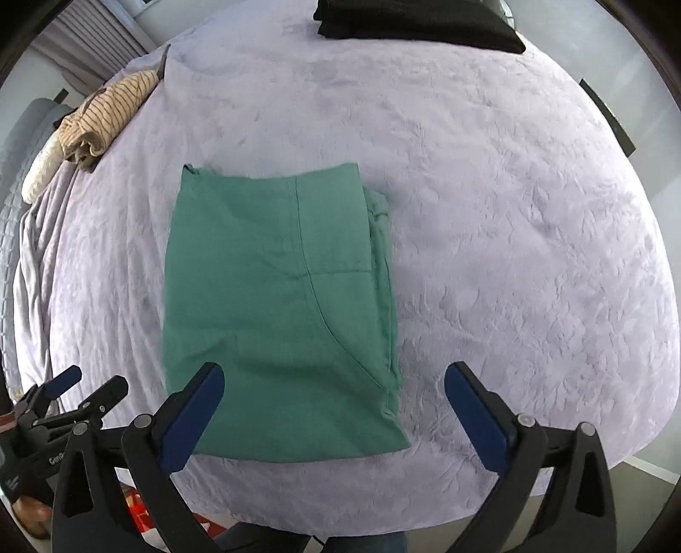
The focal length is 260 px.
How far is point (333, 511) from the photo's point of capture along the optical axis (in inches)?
7.52

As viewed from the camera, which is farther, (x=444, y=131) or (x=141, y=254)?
(x=141, y=254)

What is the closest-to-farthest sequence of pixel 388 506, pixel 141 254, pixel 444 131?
pixel 388 506
pixel 444 131
pixel 141 254

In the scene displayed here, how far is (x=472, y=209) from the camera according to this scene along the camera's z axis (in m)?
0.23

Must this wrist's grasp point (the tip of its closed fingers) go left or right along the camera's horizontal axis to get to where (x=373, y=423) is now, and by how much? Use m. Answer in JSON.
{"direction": "right", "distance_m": 0.033}

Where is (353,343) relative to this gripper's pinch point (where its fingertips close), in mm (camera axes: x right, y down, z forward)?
(16, 9, 83)

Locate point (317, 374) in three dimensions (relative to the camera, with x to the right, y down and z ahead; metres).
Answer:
(-0.014, 0.073, 0.213)

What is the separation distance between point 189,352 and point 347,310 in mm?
158

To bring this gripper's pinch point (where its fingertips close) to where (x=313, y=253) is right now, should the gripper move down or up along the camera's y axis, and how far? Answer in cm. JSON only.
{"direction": "up", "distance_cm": 6.9}

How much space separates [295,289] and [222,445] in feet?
0.60

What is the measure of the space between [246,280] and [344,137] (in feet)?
0.66

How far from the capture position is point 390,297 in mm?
224

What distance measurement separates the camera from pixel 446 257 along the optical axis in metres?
0.23

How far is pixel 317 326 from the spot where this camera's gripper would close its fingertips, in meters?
0.09

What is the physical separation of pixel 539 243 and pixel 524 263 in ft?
0.10

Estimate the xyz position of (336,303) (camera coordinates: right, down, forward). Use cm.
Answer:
(0.2, 1.2, 22.2)

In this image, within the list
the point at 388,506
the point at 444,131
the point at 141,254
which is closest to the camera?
the point at 388,506

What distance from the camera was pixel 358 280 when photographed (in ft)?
0.74

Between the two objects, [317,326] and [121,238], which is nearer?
[317,326]

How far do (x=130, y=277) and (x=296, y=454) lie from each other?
36.0 centimetres

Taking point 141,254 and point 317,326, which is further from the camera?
point 141,254

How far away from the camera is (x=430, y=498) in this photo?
17.5 cm

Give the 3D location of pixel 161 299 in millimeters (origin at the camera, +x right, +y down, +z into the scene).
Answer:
(-227, 14, 289)

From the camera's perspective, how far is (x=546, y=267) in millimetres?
193

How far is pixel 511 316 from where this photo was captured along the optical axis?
0.20 metres

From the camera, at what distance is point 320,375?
0.21 metres

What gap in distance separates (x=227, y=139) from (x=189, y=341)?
0.941 feet
